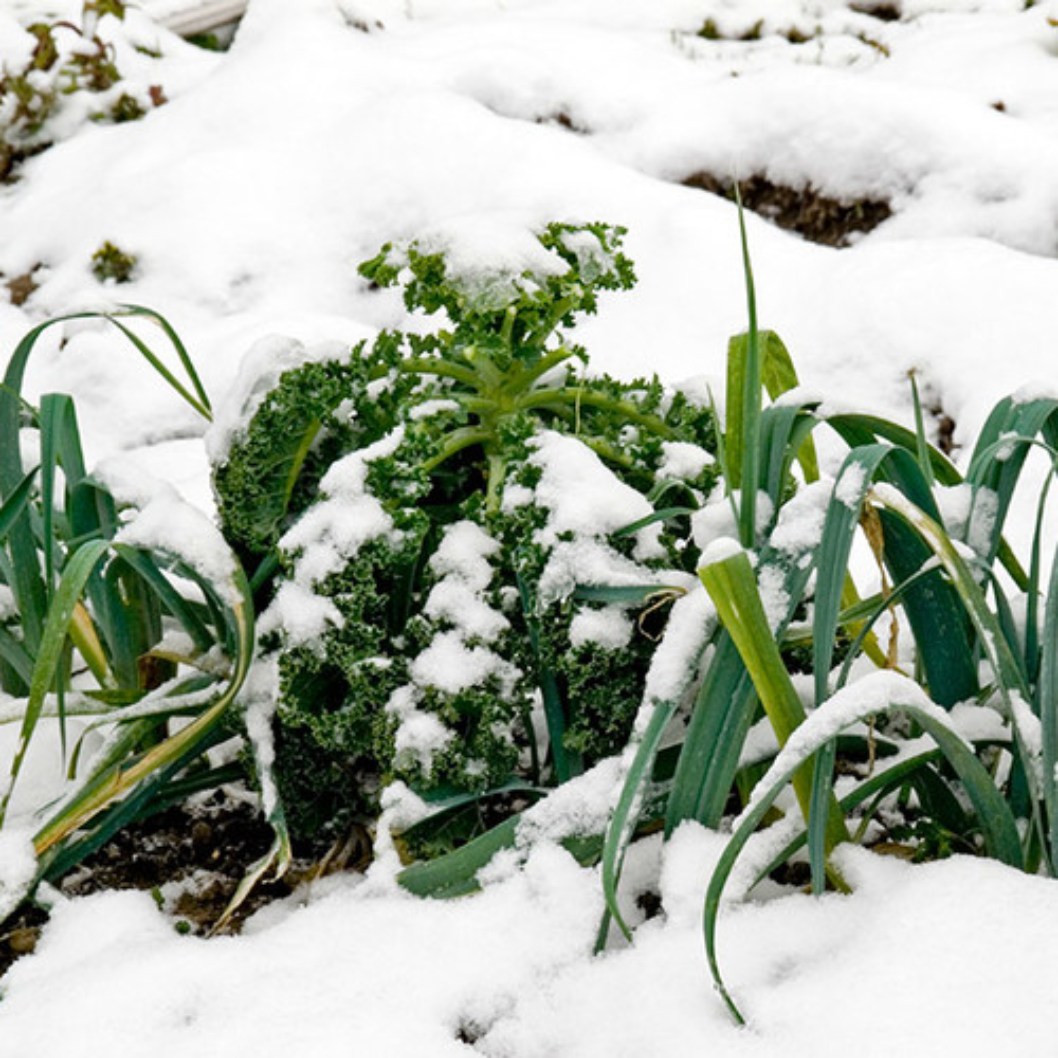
The segment joining the kale stem at (595, 403) and the clump of plants at (462, 538) has a length of 17 centimetres.
Between the point at (1023, 341) and the kale stem at (595, 403), the one that lies farther from the camera is the point at (1023, 341).
Looking through the camera, the clump of plants at (462, 538) is about 144 centimetres away.
The camera depth at the point at (386, 906) is 138 centimetres.
Along the camera's viewing axis, the point at (56, 409) is 145 centimetres out.
A straight line from the point at (386, 906) to the point at (56, 409) would be 46 centimetres long.
In camera coordinates, the point at (117, 786) has a depth of 144 centimetres.
